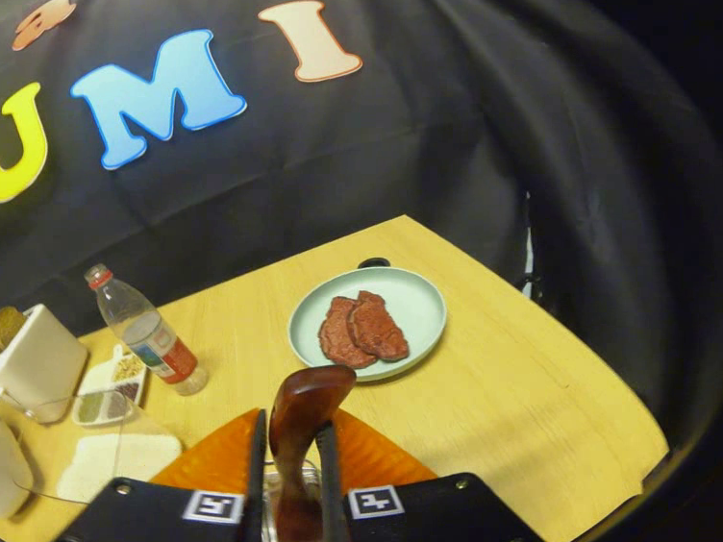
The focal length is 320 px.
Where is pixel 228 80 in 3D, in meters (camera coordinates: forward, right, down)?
(0.507, -0.253, -0.478)

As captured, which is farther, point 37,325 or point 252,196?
point 252,196

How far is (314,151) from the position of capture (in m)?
0.63

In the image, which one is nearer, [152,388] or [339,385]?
[339,385]

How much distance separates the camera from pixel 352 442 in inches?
4.12

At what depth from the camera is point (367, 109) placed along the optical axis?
24.61 inches

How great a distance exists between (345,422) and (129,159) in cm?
71.7

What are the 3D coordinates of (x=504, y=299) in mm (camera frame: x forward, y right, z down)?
(390, 197, 41)

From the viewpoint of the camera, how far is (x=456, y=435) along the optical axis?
0.25 m

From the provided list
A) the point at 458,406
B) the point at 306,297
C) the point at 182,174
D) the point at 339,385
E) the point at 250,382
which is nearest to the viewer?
the point at 339,385

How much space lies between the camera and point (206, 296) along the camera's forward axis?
572 mm

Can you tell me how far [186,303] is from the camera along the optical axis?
1.848 feet

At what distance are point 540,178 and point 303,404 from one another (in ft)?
2.38

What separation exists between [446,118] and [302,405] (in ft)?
2.62

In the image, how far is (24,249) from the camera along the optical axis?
0.43 m

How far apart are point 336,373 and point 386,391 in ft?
0.77

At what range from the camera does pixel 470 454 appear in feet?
0.74
